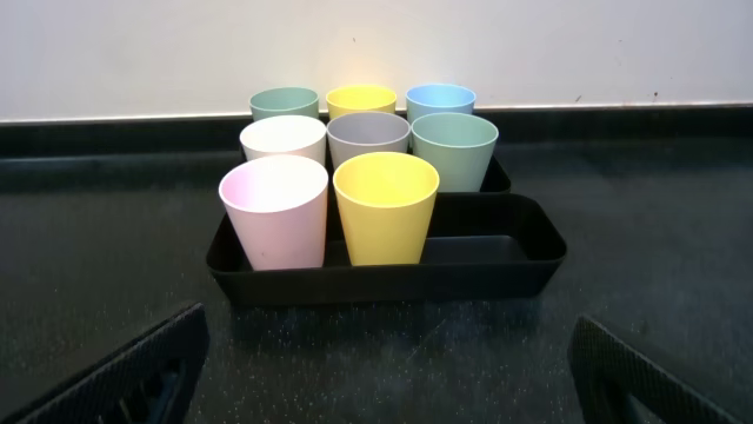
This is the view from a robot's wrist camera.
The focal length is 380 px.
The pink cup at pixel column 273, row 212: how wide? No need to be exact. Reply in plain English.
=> Probably around 6 cm.
